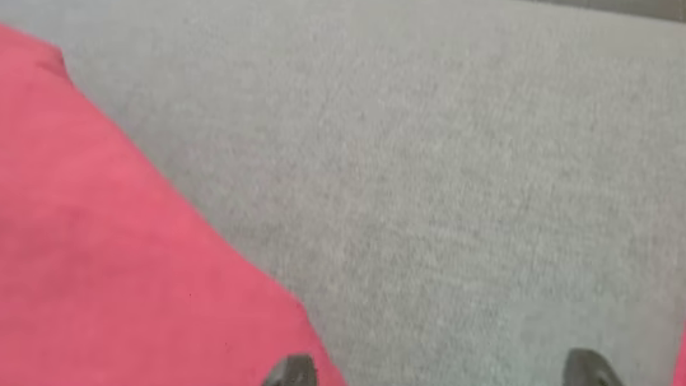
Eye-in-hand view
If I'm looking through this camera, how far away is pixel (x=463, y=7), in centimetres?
The distance from the camera to pixel (x=463, y=7) is 30.8 centimetres.
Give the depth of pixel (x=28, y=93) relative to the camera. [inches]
In this image, the depth of pixel (x=28, y=93) is roughly 7.0 inches.
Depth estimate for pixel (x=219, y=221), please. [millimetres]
Pixel (x=219, y=221) sits 200 millimetres from the camera.
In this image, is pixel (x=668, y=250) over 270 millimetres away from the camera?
nope
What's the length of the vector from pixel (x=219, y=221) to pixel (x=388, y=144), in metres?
As the crow flies, pixel (x=219, y=221) to pixel (x=388, y=144) is 0.062 metres.
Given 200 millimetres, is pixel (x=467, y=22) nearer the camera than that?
nope
